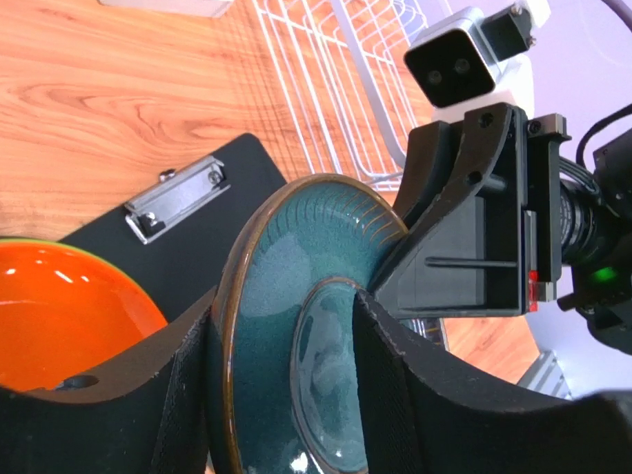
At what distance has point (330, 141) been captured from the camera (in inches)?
19.54

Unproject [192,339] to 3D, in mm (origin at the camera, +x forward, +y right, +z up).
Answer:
(100, -28, -23)

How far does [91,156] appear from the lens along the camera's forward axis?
280 mm

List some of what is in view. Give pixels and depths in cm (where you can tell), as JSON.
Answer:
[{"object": "rack wires", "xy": [331, 63]}, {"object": "teal-grey plate", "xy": [299, 250], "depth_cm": 14.2}]

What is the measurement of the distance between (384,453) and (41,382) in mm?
191

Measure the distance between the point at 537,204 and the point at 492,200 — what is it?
0.077ft

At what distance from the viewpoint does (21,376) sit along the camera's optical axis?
0.670ft

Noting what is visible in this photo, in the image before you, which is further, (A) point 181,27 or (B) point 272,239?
(A) point 181,27

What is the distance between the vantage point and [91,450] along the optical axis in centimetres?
5.1

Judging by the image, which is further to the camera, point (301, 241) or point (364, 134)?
point (364, 134)

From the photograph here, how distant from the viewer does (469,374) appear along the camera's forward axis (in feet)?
0.27

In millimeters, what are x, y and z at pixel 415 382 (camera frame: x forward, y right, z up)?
(76, 17, -25)

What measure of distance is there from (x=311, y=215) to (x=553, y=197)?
133 millimetres

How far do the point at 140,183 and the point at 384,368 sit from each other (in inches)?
10.03

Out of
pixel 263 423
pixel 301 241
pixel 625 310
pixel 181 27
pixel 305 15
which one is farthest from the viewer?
pixel 305 15

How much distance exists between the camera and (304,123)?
0.47 m

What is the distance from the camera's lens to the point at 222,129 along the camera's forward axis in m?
0.38

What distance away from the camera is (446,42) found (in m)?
0.24
